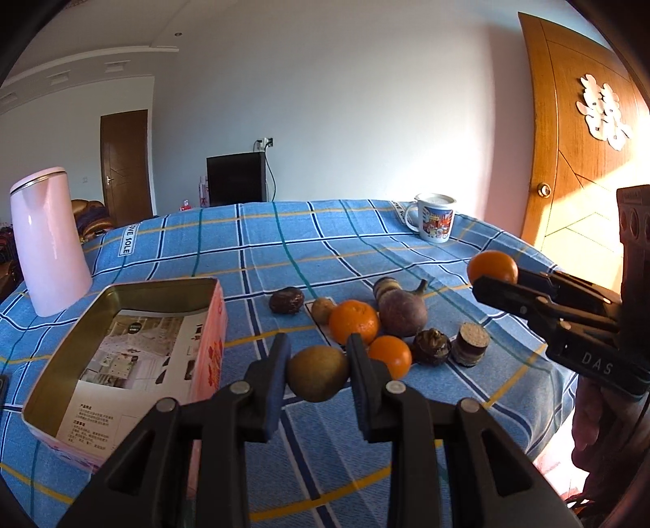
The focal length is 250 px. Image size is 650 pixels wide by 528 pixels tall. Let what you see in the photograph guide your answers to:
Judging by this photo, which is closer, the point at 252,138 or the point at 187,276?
the point at 187,276

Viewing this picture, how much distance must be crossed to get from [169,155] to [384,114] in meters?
3.067

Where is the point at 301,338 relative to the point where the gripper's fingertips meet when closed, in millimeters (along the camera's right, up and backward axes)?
(-16, -22, -101)

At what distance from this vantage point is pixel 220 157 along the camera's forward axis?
176.1 cm

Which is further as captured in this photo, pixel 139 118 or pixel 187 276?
pixel 139 118

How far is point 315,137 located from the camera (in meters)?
1.398

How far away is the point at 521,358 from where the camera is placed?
189mm

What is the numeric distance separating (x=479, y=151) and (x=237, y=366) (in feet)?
4.198

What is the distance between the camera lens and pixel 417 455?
0.048 metres

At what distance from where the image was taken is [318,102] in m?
1.279

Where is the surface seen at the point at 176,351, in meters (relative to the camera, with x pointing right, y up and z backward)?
(-0.132, -0.069, -0.199)

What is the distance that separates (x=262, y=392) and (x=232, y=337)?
0.539 feet

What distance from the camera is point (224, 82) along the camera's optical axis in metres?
1.658

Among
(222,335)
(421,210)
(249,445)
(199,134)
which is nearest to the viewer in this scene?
(249,445)

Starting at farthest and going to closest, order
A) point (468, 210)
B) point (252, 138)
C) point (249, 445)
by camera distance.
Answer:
point (252, 138)
point (468, 210)
point (249, 445)

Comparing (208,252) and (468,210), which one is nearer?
(208,252)

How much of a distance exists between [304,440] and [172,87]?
3.988 meters

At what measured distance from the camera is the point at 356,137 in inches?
49.20

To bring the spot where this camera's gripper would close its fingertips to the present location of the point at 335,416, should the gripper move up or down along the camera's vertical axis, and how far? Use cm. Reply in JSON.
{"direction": "down", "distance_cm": 6.2}

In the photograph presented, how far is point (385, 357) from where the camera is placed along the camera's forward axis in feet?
0.580

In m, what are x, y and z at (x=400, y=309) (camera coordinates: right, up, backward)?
(0.074, -0.028, -0.212)

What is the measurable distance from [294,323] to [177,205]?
3471 mm

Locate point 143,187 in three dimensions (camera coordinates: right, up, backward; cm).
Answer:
(-298.9, 155.4, -328.2)

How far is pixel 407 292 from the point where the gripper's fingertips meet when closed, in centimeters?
12.9

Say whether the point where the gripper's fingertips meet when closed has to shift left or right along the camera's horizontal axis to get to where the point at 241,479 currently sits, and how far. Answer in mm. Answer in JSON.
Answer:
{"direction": "left", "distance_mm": 19}

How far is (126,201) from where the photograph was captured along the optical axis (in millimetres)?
3101

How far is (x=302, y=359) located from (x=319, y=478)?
86 mm
